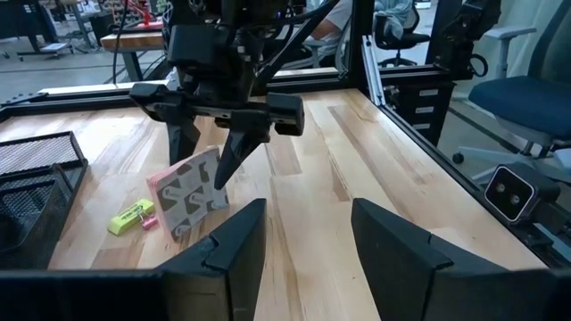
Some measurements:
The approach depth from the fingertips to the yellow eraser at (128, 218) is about 174 mm.
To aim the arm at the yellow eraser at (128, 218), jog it 183 mm left and 107 mm down.
